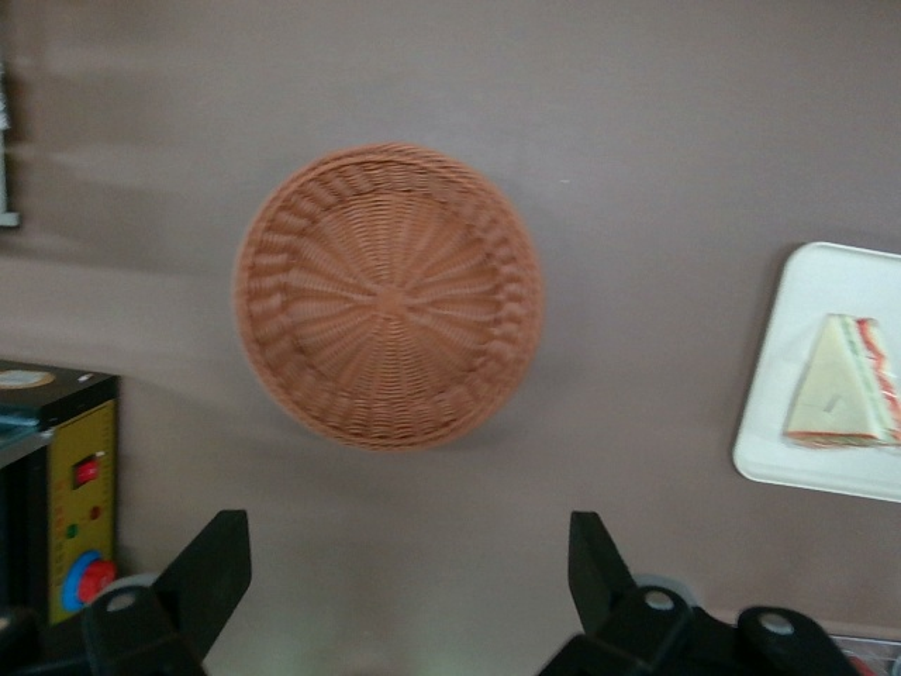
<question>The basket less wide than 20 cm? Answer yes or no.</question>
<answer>No.</answer>
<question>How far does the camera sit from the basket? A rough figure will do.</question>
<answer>56 cm.</answer>
